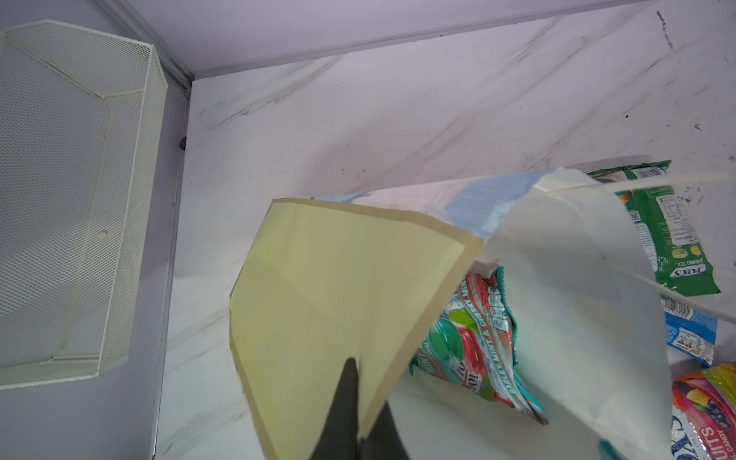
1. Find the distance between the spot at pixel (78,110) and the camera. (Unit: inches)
13.0 inches
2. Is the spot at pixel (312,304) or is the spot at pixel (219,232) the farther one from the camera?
the spot at pixel (219,232)
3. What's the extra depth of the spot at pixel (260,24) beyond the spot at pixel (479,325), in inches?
10.2 inches
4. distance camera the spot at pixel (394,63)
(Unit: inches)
18.4 inches
